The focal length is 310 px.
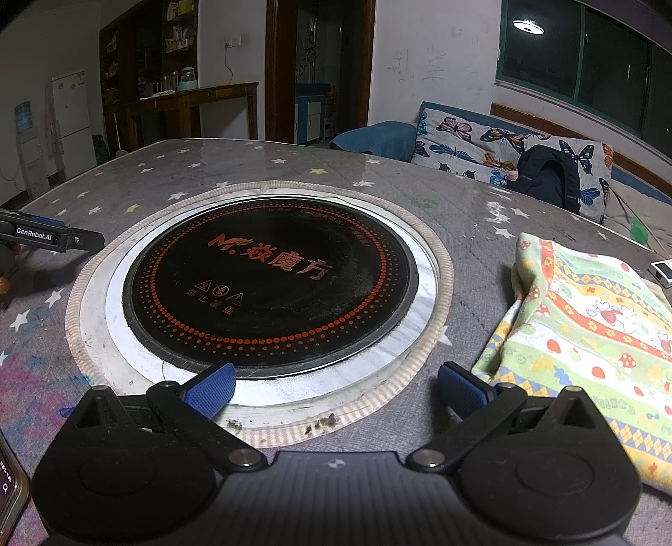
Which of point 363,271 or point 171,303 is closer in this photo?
point 171,303

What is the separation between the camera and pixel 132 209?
1.012ft

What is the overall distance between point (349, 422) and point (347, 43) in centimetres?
426.2

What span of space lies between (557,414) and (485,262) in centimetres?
20.5

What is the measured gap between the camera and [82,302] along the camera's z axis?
0.185 meters

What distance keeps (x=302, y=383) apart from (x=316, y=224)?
0.171 meters

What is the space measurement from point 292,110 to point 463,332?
256.9cm

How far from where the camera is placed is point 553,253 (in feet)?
0.580

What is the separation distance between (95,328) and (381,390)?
187mm

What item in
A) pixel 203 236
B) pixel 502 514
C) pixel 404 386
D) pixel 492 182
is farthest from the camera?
pixel 492 182

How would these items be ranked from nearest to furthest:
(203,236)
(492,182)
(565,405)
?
(565,405) → (203,236) → (492,182)

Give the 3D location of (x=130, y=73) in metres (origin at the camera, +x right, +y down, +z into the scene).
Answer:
(-2.778, -2.996, 2.840)

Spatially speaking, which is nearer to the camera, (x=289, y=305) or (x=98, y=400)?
(x=98, y=400)

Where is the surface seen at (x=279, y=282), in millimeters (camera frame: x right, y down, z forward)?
(-37, -7, 216)

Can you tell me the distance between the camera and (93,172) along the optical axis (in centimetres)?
46.7

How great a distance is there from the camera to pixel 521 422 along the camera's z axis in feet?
0.254

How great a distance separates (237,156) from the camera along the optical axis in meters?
0.462

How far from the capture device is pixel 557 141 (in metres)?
1.135

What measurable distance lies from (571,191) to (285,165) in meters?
1.209

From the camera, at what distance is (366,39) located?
1463mm

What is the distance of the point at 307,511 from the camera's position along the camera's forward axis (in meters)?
0.043

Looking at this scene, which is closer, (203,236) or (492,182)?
(203,236)

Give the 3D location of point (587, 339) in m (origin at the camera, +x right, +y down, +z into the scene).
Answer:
(0.135, 0.025, 0.126)
